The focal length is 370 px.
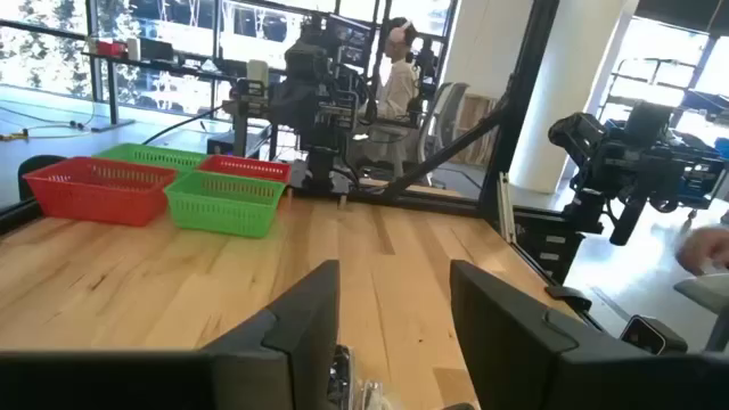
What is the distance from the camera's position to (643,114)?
70.4cm

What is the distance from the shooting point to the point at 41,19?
383.3cm

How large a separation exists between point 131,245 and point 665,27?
199.88 inches

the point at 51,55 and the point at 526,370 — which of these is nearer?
the point at 526,370

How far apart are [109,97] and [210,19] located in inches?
58.92

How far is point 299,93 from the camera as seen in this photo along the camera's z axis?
1.756 ft

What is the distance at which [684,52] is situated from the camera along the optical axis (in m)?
3.812

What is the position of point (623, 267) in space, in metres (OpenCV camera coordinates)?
(1.847, 0.422, 2.625)

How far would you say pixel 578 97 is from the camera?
371.8cm

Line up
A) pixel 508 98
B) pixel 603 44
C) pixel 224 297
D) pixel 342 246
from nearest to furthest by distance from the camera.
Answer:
pixel 224 297, pixel 342 246, pixel 508 98, pixel 603 44

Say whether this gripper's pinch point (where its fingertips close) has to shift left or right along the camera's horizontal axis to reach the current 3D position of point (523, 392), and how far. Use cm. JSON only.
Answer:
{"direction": "right", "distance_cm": 1.9}

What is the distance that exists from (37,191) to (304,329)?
1.902ft

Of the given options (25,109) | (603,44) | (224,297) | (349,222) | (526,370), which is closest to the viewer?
(526,370)

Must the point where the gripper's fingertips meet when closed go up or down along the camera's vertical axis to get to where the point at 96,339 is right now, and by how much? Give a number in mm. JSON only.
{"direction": "down", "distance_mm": 94}

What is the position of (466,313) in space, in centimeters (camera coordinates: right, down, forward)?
(2.5, 2.6, 9.1)

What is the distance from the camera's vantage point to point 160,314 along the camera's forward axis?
0.354 metres

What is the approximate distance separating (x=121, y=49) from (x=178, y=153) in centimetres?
416.8

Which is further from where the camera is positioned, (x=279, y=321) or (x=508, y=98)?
(x=508, y=98)

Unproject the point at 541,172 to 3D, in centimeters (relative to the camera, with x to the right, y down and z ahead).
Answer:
(188.0, -38.6, 394.8)

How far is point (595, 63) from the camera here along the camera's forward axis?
3608mm

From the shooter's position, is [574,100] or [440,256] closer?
[440,256]

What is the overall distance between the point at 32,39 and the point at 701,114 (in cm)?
724.3

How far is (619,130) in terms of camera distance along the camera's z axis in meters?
0.728

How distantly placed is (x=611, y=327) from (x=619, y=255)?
2846mm

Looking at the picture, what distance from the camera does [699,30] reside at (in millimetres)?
3768

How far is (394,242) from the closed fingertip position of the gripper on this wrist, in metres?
0.498

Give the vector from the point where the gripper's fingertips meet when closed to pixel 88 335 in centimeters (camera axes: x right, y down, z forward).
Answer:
(-25.1, 9.1, 20.6)
